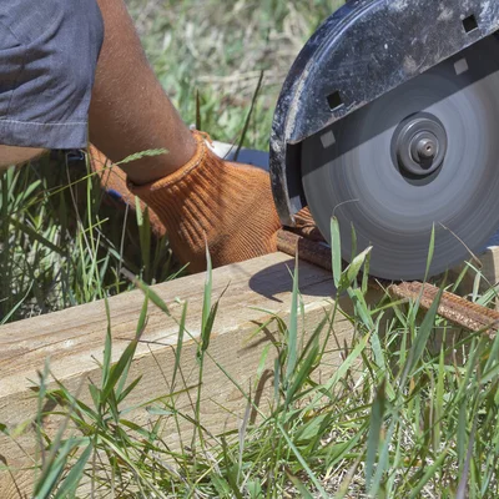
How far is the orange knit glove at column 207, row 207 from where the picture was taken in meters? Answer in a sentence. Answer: I'd estimate 1.48 metres.
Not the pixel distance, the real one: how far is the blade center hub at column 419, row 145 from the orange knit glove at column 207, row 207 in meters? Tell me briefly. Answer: Approximately 0.26 metres.
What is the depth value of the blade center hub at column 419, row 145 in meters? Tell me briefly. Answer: Roughly 1.32 metres from the viewpoint.
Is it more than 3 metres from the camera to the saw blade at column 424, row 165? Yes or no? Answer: No
